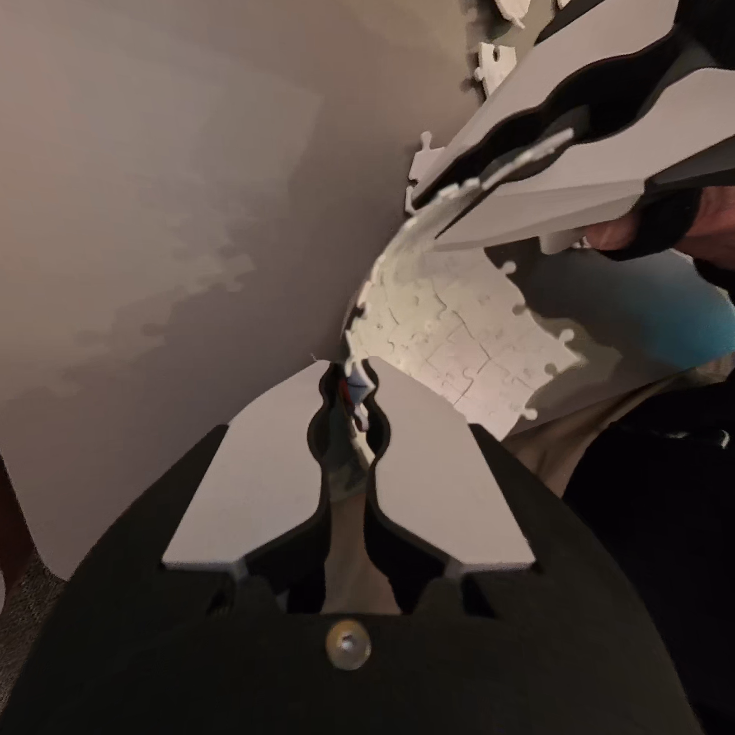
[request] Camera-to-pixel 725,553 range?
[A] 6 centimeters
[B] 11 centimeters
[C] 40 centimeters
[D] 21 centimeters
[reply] D
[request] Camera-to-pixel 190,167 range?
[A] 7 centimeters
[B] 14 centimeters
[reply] B
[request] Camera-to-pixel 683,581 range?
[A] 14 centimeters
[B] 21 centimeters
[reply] B
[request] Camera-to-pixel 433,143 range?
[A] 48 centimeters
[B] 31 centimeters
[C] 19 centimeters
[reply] C
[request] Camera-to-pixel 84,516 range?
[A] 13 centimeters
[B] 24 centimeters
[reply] A
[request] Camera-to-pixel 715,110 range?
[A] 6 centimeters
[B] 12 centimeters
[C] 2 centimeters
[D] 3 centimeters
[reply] B
